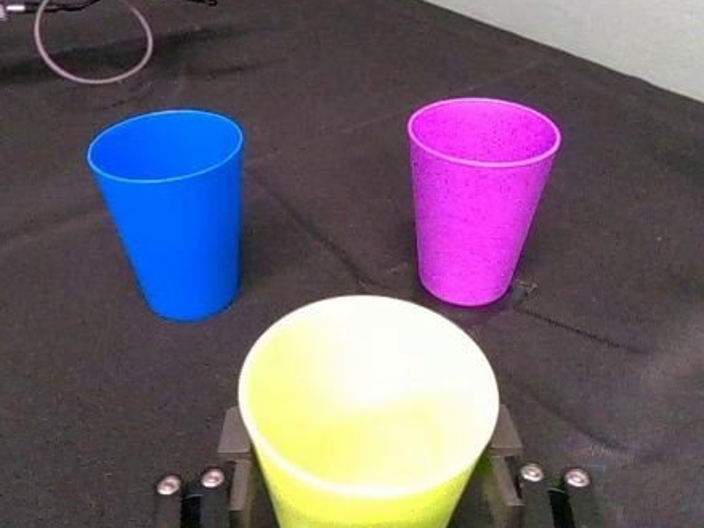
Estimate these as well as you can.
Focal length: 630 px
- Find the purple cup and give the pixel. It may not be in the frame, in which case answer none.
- (x=481, y=201)
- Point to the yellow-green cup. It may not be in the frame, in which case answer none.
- (x=369, y=402)
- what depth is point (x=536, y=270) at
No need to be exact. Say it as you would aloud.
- three hundred twenty-six millimetres
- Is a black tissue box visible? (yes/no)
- no
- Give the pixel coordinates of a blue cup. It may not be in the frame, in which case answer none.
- (x=178, y=217)
